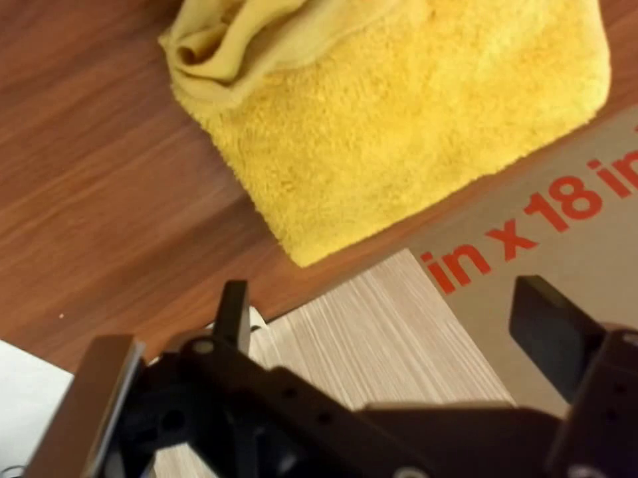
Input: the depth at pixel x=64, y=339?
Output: around 28.2cm
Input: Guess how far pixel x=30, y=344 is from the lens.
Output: around 27.5cm
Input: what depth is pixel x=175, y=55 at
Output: around 17.4cm
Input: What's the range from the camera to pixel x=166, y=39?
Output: around 17.7cm
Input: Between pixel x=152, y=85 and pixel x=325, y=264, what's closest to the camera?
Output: pixel x=152, y=85
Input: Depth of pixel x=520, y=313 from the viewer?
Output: around 15.4cm
